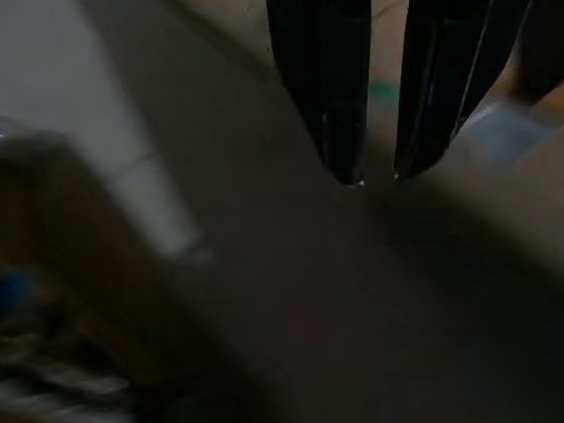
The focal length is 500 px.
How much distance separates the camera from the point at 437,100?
8.2 centimetres

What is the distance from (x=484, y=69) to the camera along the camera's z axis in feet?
0.253

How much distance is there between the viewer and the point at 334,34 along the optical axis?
0.073 meters

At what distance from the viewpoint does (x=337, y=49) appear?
75 mm

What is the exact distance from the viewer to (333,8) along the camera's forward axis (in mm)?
71

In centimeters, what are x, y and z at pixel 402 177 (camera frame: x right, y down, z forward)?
(2.6, -0.7, 10.4)

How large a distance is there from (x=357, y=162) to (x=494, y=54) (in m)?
0.031

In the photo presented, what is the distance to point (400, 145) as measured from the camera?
0.319ft

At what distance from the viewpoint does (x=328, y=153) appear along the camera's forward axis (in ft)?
0.301

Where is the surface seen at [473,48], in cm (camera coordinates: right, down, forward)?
(2.9, -2.5, 7.4)

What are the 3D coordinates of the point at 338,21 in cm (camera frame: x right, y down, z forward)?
(0.8, -2.7, 7.2)

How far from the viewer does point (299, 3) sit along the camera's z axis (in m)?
0.072

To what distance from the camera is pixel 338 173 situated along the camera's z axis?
9.7 cm
